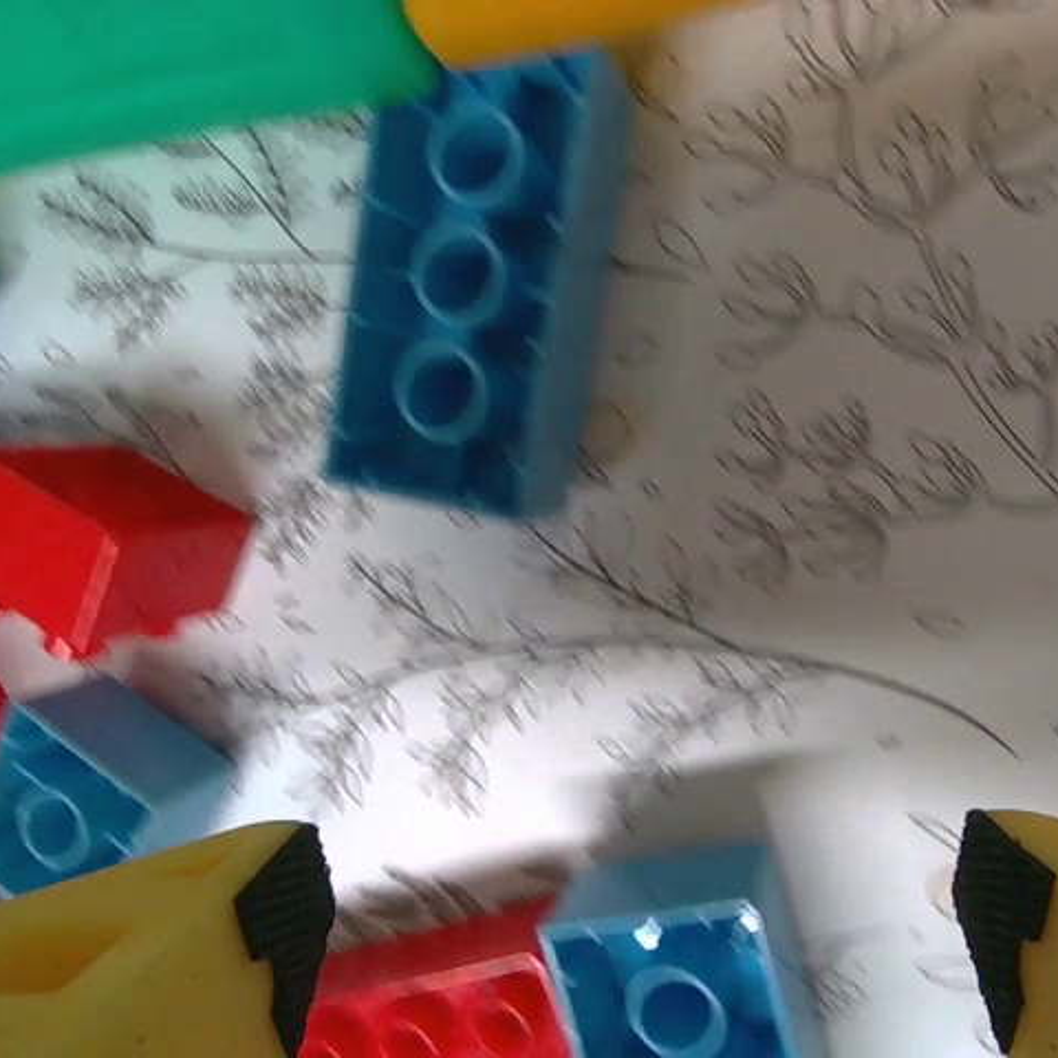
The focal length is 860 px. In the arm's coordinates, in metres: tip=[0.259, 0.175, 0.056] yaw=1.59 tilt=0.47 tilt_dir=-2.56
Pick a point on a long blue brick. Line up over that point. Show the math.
Long blue brick: pixel (481, 289)
Spot straight below the gripper: (712, 739)
Gap right in the image ≈ -0.028 m
Gap up in the image ≈ 0.069 m
Image right, in the arm's axes = (cos(yaw), sin(yaw)) = (cos(1.59), sin(1.59)) = (-0.019, 1.000)
Image up, in the arm's axes = (-sin(yaw), cos(yaw)) = (-1.000, -0.019)
Move = gap right × image right + gap up × image up = -0.028 × (-0.019, 1.000) + 0.069 × (-1.000, -0.019) = (-0.068, -0.029) m
Target = tip + move = (0.259, 0.175) + (-0.068, -0.029) = (0.191, 0.146) m
Distance to move = √((-0.068)² + (-0.029)²) = 0.074 m
Already lined up (within 0.02 m)? 0.074 ≥ 0.02, so no
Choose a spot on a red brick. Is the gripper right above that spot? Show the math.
Red brick: pixel (430, 1003)
Spot straight below the gripper: (712, 739)
Gap right in the image ≈ -0.043 m
Gap up in the image ≈ -0.040 m
Image right, in the arm's axes = (cos(yaw), sin(yaw)) = (cos(1.59), sin(1.59)) = (-0.019, 1.000)
Image up, in the arm's axes = (-sin(yaw), cos(yaw)) = (-1.000, -0.019)
Move = gap right × image right + gap up × image up = -0.043 × (-0.019, 1.000) + (-0.040) × (-1.000, -0.019) = (0.041, -0.042) m
Target = tip + move = (0.259, 0.175) + (0.041, -0.042) = (0.300, 0.133) m
Distance to move = √(0.041² + (-0.042)²) = 0.059 m
Lined up (within 0.02 m)? 0.059 ≥ 0.02, so no
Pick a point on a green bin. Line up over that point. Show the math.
Green bin: pixel (144, 67)
Spot straight below the gripper: (712, 739)
Gap right in the image ≈ -0.067 m
Gap up in the image ≈ 0.096 m
Image right, in the arm's axes = (cos(yaw), sin(yaw)) = (cos(1.59), sin(1.59)) = (-0.019, 1.000)
Image up, in the arm's axes = (-sin(yaw), cos(yaw)) = (-1.000, -0.019)
Move = gap right × image right + gap up × image up = -0.067 × (-0.019, 1.000) + 0.096 × (-1.000, -0.019) = (-0.095, -0.069) m
Target = tip + move = (0.259, 0.175) + (-0.095, -0.069) = (0.164, 0.106) m
Distance to move = √((-0.095)² + (-0.069)²) = 0.117 m
Already lined up (within 0.02 m)? 0.117 ≥ 0.02, so no
